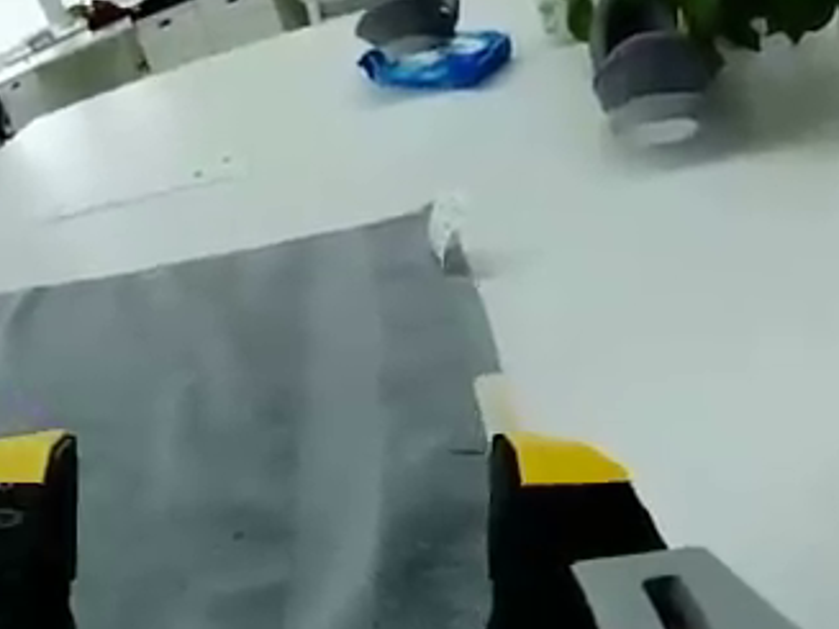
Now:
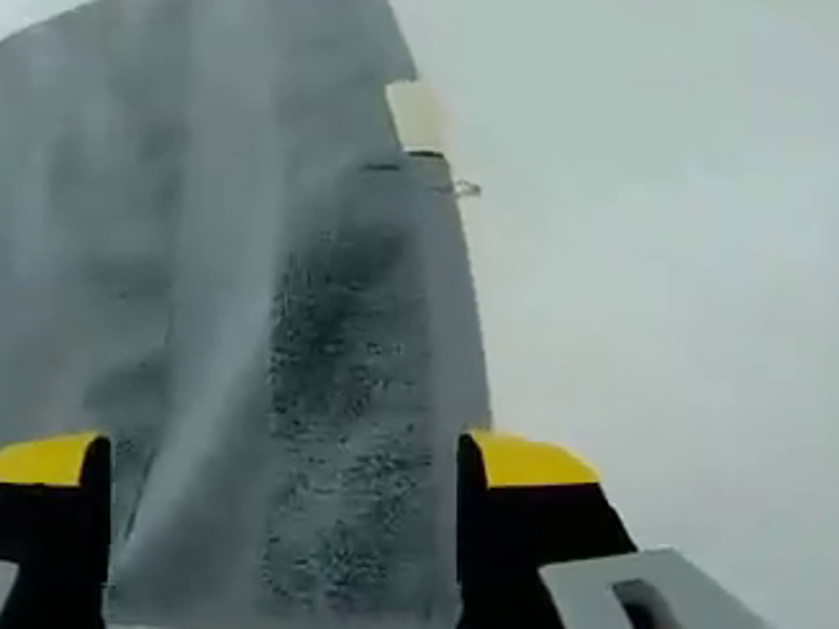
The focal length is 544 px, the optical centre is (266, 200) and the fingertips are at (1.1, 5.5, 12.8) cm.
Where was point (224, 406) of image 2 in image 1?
[329, 625]
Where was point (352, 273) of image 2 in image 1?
[440, 535]
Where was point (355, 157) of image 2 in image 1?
[446, 440]
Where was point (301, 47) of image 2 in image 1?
[401, 330]
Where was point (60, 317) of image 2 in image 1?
[185, 545]
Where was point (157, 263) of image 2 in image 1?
[276, 515]
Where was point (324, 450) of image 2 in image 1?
out of view
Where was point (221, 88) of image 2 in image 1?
[331, 363]
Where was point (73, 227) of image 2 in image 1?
[199, 472]
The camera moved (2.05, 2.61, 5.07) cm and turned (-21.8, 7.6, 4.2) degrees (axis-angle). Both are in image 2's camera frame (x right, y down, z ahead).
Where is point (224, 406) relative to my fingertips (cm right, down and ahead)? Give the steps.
In image 1: (329, 625)
Lens distortion: too large to triangulate
Depth ≈ 14.9 cm
Right of the camera ≈ -1.2 cm
Down from the camera ≈ 6.0 cm
From the fingertips = (right, down, depth) - fingertips = (-1.2, 6.0, 14.9) - (1.1, 5.5, 12.8) = (-2.3, 0.5, 2.1) cm
Would the fingertips close on that exact spot? no
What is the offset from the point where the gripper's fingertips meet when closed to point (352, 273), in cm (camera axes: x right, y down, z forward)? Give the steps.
In image 1: (440, 535)
Lens distortion: too large to triangulate
Depth ≈ 16.3 cm
Right of the camera = (x - centre x) · depth / focal length = (352 - 266) · 16.3 / 544 = 2.6 cm
Down from the camera = (y - centre y) · depth / focal length = (273 - 200) · 16.3 / 544 = 2.2 cm
From the fingertips = (right, down, depth) - fingertips = (2.6, 2.2, 16.3) - (1.1, 5.5, 12.8) = (1.5, -3.3, 3.5) cm
Would the fingertips close on that exact spot? no
